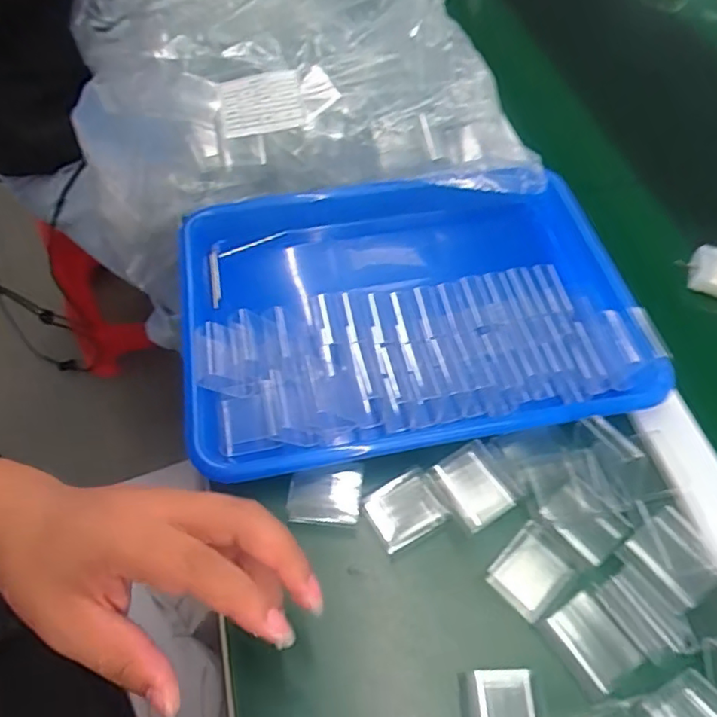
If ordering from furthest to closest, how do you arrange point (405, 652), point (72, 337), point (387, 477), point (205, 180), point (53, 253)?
point (72, 337) → point (53, 253) → point (205, 180) → point (387, 477) → point (405, 652)

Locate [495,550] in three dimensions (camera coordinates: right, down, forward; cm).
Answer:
(8.3, 11.7, 35.4)

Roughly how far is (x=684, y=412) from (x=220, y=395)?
313mm

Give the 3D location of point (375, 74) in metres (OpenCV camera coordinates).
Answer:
(0.014, -0.241, 0.492)

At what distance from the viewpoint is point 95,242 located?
77.0cm

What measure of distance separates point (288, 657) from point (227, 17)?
1.759 ft

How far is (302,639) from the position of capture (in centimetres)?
33.0

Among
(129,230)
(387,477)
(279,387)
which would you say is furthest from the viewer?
(129,230)

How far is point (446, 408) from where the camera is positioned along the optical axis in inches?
15.85

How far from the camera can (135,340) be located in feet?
3.632

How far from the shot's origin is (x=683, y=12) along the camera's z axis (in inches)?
30.68

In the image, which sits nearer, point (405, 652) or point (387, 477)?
point (405, 652)

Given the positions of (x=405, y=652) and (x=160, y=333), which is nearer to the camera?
(x=405, y=652)

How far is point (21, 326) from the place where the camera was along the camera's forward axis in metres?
1.202

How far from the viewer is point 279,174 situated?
505 mm

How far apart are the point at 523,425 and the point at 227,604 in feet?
0.728

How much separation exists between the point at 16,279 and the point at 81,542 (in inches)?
39.31

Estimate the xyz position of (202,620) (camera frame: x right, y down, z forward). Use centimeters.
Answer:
(-15.0, 25.3, 56.0)

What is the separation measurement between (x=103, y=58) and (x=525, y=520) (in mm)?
569

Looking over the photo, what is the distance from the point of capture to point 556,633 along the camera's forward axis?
1.079 ft

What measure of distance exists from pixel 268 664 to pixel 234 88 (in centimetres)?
41.9

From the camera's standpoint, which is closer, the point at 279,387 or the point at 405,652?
the point at 405,652

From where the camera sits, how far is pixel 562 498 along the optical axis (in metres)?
0.367
